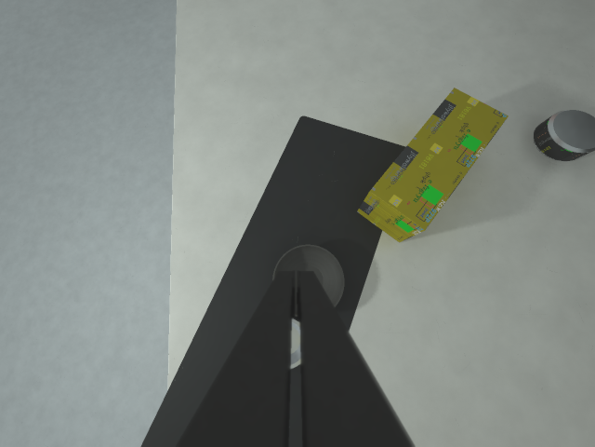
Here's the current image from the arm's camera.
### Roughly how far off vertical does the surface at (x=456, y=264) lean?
~90 deg.

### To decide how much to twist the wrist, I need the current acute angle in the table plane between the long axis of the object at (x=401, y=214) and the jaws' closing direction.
~50 deg.

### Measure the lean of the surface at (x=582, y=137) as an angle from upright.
~90 deg.

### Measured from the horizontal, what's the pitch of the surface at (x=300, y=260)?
~31 deg.

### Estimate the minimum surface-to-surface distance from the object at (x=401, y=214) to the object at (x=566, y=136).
~12 centimetres.

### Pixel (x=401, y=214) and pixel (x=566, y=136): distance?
~34 centimetres.

